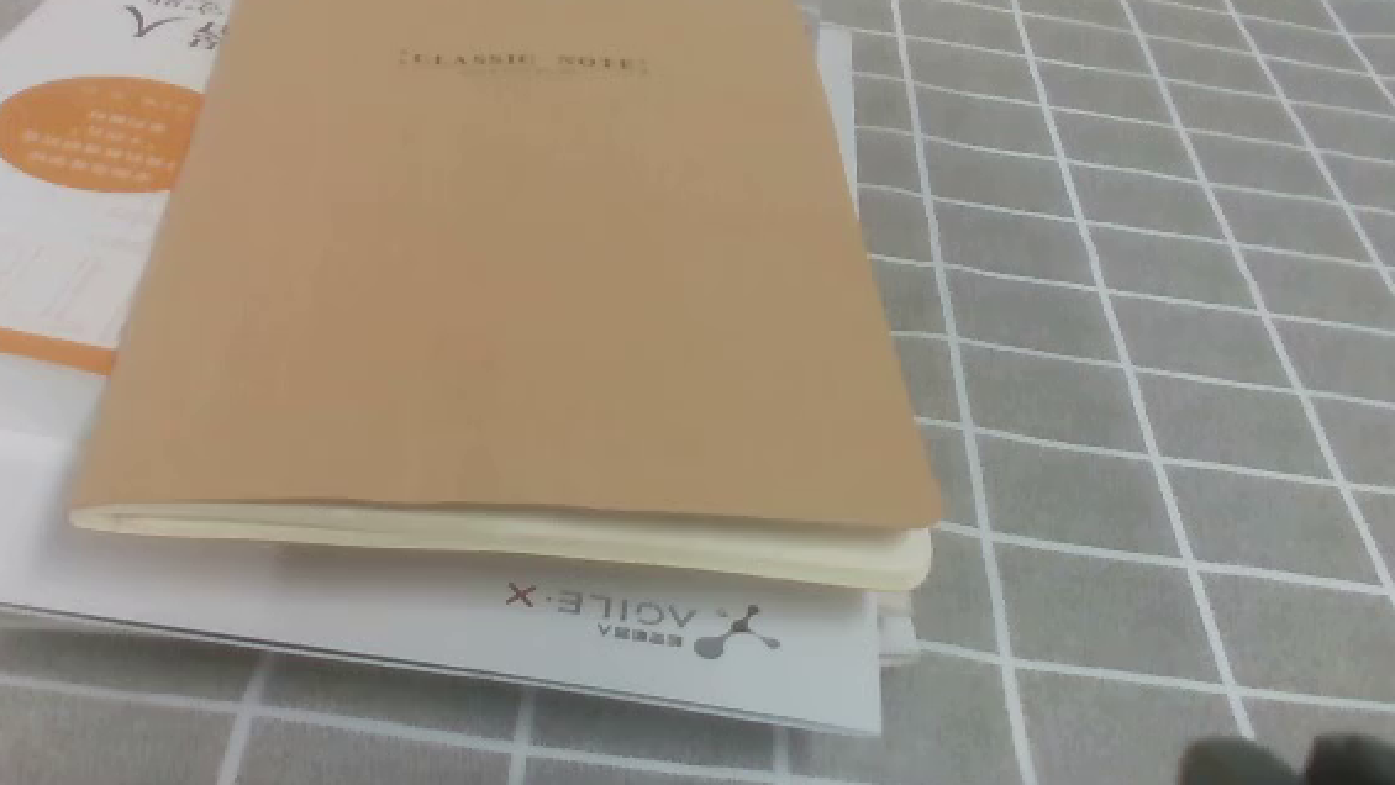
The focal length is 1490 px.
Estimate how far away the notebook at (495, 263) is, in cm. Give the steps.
Actual span ≈ 13.8 cm
Endpoints: (159, 236), (878, 294)
Span in pixels = sqrt((878 - 159)^2 + (294 - 236)^2) = 721 px
Depth = focal length * actual span / span in pixels = 1490 * 13.8 / 721 = 28.5 cm
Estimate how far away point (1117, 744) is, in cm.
29.3
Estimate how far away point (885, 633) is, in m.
0.290
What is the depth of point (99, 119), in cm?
32.0
